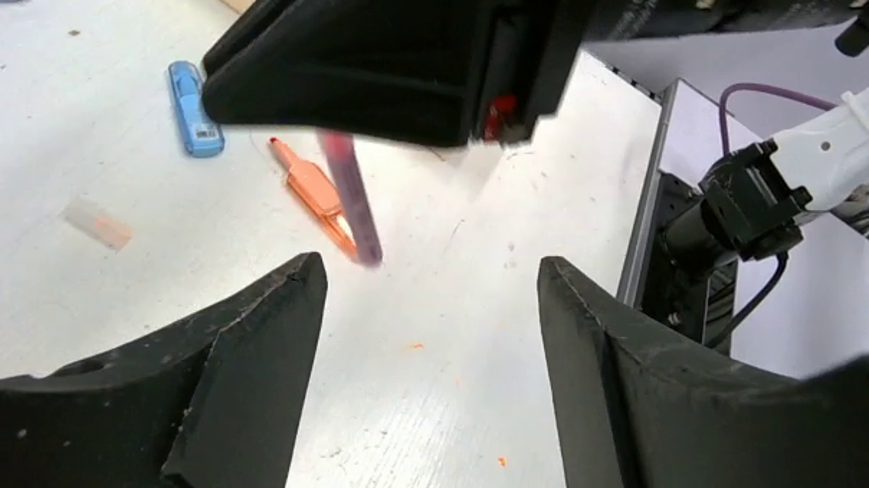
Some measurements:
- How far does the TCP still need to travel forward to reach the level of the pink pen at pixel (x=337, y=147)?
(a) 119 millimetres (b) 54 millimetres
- b
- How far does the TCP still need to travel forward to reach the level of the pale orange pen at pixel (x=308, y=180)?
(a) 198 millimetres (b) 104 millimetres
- a
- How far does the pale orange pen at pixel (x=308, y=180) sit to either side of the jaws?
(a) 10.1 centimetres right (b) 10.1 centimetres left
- b
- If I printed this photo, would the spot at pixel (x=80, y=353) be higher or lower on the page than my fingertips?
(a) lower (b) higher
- a
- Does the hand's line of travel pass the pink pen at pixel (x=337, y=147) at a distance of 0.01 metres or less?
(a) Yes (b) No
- b
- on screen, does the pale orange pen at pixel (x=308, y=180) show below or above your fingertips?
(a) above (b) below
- a
